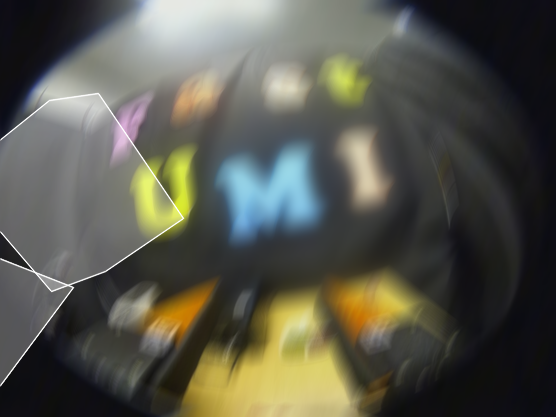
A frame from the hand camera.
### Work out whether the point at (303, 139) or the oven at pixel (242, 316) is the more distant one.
point at (303, 139)

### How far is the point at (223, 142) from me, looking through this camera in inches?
24.2

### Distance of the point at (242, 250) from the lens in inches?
25.1

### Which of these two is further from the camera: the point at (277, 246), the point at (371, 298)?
point at (277, 246)

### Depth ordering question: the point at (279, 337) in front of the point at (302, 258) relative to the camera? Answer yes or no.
Yes.

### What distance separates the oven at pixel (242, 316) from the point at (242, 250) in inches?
12.0

